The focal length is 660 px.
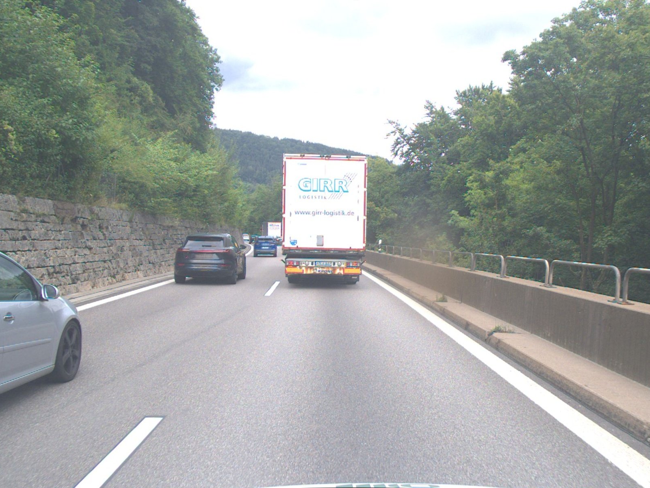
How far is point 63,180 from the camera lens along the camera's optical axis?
57.0 ft

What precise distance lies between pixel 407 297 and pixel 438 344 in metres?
7.81

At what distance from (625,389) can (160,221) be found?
23740mm

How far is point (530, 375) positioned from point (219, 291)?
12325 millimetres

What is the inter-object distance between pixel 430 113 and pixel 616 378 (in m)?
56.2

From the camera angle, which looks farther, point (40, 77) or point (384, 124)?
point (384, 124)

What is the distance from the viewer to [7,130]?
1377 centimetres

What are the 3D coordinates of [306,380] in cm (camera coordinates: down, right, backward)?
(143, -21, -725)

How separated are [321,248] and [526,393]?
42.5 feet

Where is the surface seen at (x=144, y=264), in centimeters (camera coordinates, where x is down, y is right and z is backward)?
(68, -637, -2349)

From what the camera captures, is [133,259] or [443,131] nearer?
[133,259]

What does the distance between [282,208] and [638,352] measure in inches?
529

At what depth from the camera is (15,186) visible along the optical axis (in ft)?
48.2

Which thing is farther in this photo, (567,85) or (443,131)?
(443,131)

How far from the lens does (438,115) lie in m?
61.4

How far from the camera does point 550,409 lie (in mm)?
6028

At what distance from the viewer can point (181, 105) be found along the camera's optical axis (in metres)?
71.5

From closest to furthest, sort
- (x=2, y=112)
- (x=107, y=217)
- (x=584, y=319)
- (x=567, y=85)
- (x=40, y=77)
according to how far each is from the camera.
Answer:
(x=584, y=319), (x=2, y=112), (x=40, y=77), (x=567, y=85), (x=107, y=217)

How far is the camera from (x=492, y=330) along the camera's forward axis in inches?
399

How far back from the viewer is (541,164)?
2750 cm

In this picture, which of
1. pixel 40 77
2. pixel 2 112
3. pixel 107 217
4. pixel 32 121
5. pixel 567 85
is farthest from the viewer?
pixel 107 217

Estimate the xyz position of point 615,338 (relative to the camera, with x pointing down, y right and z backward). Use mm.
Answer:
(1015, 3278, -7270)

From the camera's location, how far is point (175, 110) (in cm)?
7004
